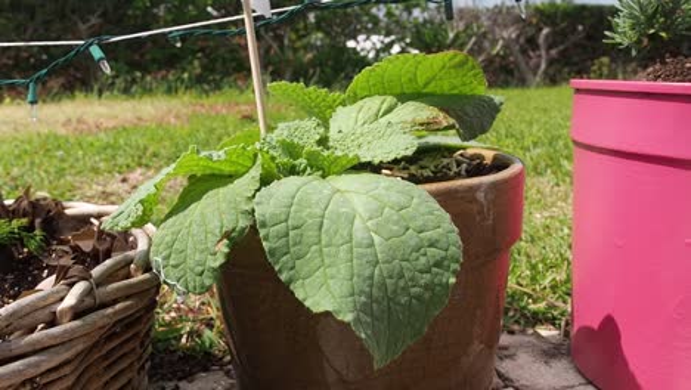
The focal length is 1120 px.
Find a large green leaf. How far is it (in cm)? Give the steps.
Pixel: (362, 253)
Edge pixels: (260, 191), (445, 305)
Span in the image = √((445 − 260)² + (305 − 191)²) = 217 px
Real span ≈ 19.0 cm
Distance from the camera = focal length × real span / span in the image = 1120 × 19.0 / 217 = 98.1 cm
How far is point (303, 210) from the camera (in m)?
1.000
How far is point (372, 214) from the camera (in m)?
0.996
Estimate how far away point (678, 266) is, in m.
1.144
